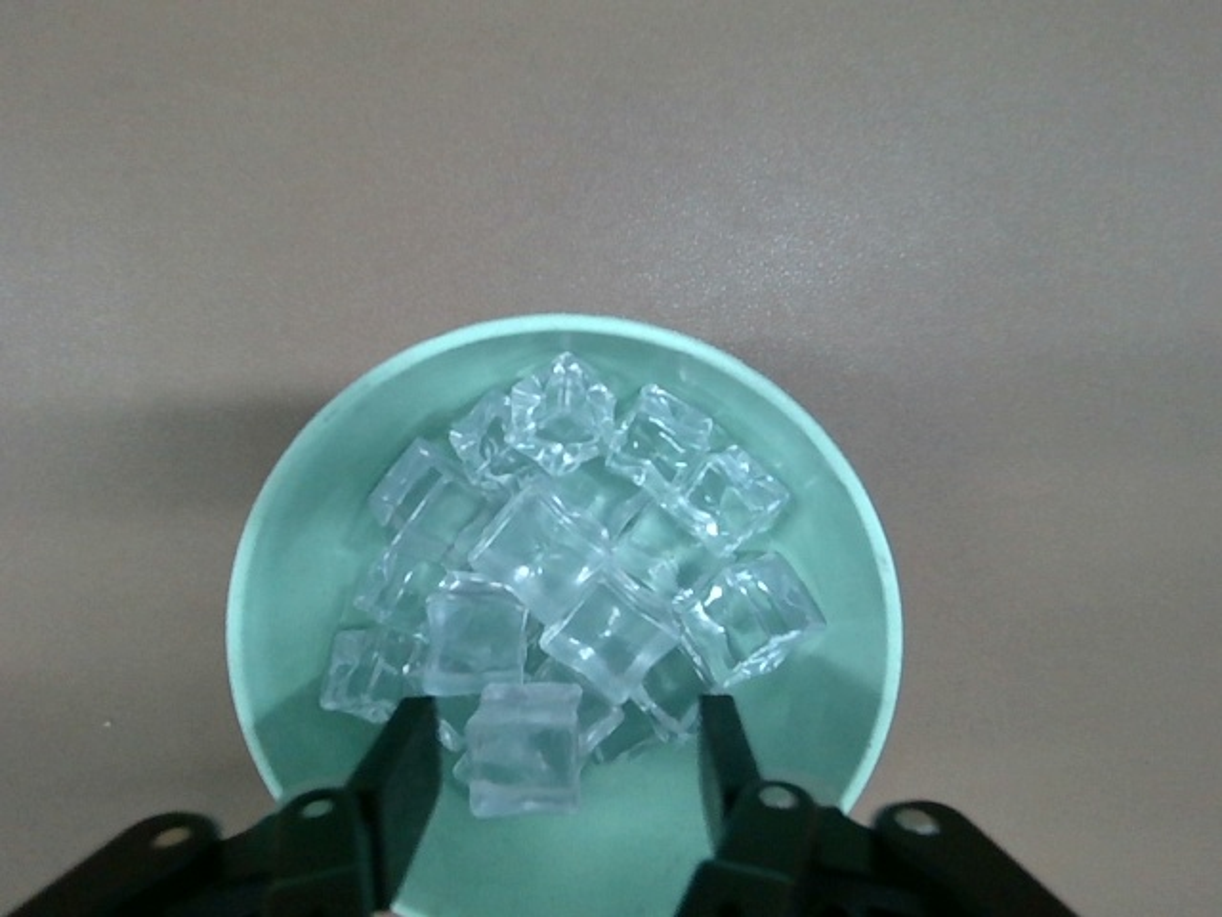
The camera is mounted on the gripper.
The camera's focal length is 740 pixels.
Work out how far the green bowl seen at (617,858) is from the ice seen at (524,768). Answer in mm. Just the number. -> 30
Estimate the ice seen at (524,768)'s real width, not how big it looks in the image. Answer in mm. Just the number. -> 25
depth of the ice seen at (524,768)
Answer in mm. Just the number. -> 173
